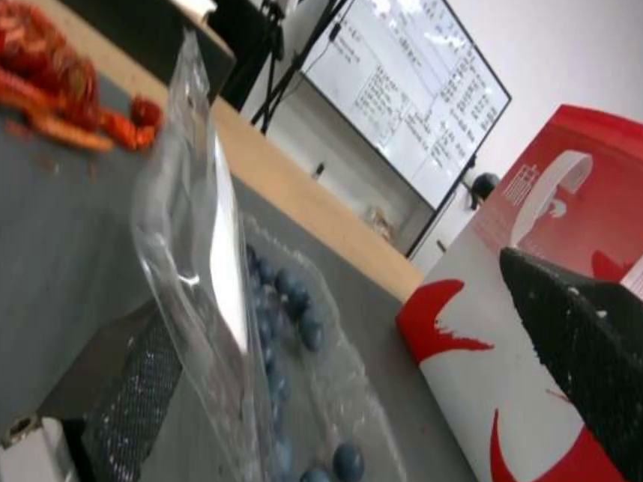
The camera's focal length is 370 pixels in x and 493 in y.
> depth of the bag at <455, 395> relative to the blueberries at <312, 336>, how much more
10.5 centimetres
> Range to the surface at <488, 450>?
35.4 centimetres
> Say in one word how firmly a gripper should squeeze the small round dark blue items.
Gently
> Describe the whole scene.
A tilted view shows a dark tabletop with a wooden edge, holding round dark blue items in clear plastic, reddish-orange items that look like crayfish, and a red and white package. Behind the table, a whiteboard covered in writing stands near a white wall. Parts of the gripper show at the left and right edges.
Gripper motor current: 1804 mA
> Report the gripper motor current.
The gripper motor current is 1804 mA.
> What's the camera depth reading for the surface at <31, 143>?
22.5 centimetres
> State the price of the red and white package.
I can't tell the price of the red and white package from this photo.
